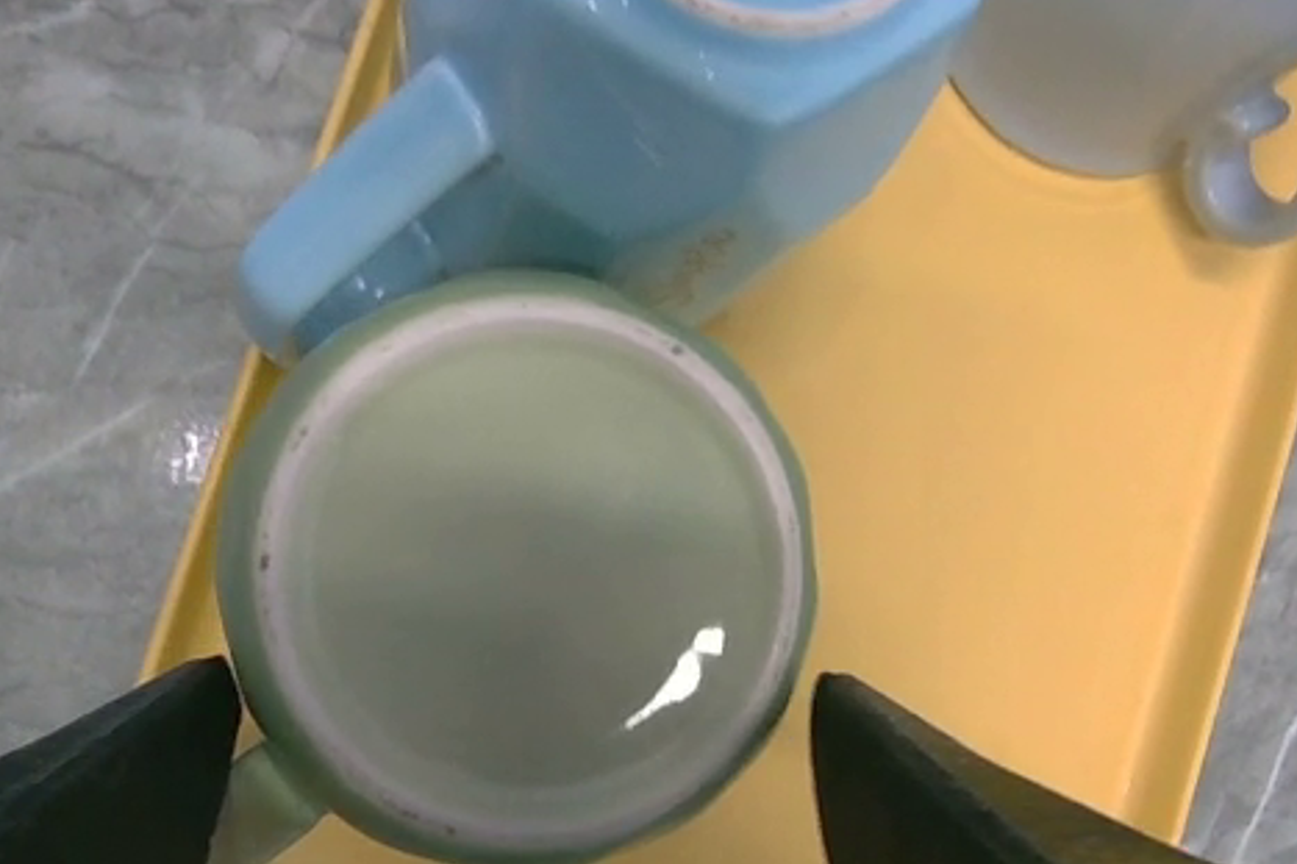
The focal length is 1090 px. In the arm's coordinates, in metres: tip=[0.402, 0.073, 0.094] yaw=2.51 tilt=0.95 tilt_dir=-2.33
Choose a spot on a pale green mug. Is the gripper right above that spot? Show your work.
Pale green mug: pixel (512, 576)
Going straight down, the gripper lands at: (519, 694)
Offset right in the image ≈ -0.003 m
Offset up in the image ≈ 0.015 m
Image right, in the arm's axes = (cos(yaw), sin(yaw)) = (cos(2.51), sin(2.51)) = (-0.807, 0.590)
Image up, in the arm's axes = (-sin(yaw), cos(yaw)) = (-0.590, -0.807)
Move = offset right * image right + offset up * image up = -0.003 * (-0.807, 0.590) + 0.015 * (-0.590, -0.807) = (-0.006, -0.014) m
Goal = tip + move = (0.402, 0.073) + (-0.006, -0.014) = (0.396, 0.059) m
Distance to move = sqrt((-0.006)^2 + (-0.014)^2) = 0.015 m
Lined up (within 0.02 m)? 0.015 < 0.02, so yes
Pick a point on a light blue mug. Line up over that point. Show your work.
Light blue mug: pixel (706, 59)
Going straight down, the gripper lands at: (519, 694)
Offset right in the image ≈ 0.016 m
Offset up in the image ≈ 0.073 m
Image right, in the arm's axes = (cos(yaw), sin(yaw)) = (cos(2.51), sin(2.51)) = (-0.807, 0.590)
Image up, in the arm's axes = (-sin(yaw), cos(yaw)) = (-0.590, -0.807)
Move = offset right * image right + offset up * image up = 0.016 * (-0.807, 0.590) + 0.073 * (-0.590, -0.807) = (-0.056, -0.049) m
Goal = tip + move = (0.402, 0.073) + (-0.056, -0.049) = (0.346, 0.024) m
Distance to move = sqrt((-0.056)^2 + (-0.049)^2) = 0.074 m
Lined up to begin with (within 0.02 m)? 0.074 >= 0.02, so no
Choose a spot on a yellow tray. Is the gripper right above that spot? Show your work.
Yellow tray: pixel (1040, 501)
Going straight down, the gripper lands at: (519, 694)
Offset right in the image ≈ 0.127 m
Offset up in the image ≈ 0.037 m
Image right, in the arm's axes = (cos(yaw), sin(yaw)) = (cos(2.51), sin(2.51)) = (-0.807, 0.590)
Image up, in the arm's axes = (-sin(yaw), cos(yaw)) = (-0.590, -0.807)
Move = offset right * image right + offset up * image up = 0.127 * (-0.807, 0.590) + 0.037 * (-0.590, -0.807) = (-0.124, 0.045) m
Goal = tip + move = (0.402, 0.073) + (-0.124, 0.045) = (0.278, 0.118) m
Distance to move = sqrt((-0.124)^2 + 0.045^2) = 0.132 m
Lined up (within 0.02 m)? 0.132 >= 0.02, so no
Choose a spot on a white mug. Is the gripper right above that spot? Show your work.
White mug: pixel (1178, 34)
Going straight down, the gripper lands at: (519, 694)
Offset right in the image ≈ 0.127 m
Offset up in the image ≈ 0.120 m
Image right, in the arm's axes = (cos(yaw), sin(yaw)) = (cos(2.51), sin(2.51)) = (-0.807, 0.590)
Image up, in the arm's axes = (-sin(yaw), cos(yaw)) = (-0.590, -0.807)
Move = offset right * image right + offset up * image up = 0.127 * (-0.807, 0.590) + 0.120 * (-0.590, -0.807) = (-0.173, -0.022) m
Goal = tip + move = (0.402, 0.073) + (-0.173, -0.022) = (0.229, 0.051) m
Distance to move = sqrt((-0.173)^2 + (-0.022)^2) = 0.174 m
Lined up (within 0.02 m)? 0.174 >= 0.02, so no
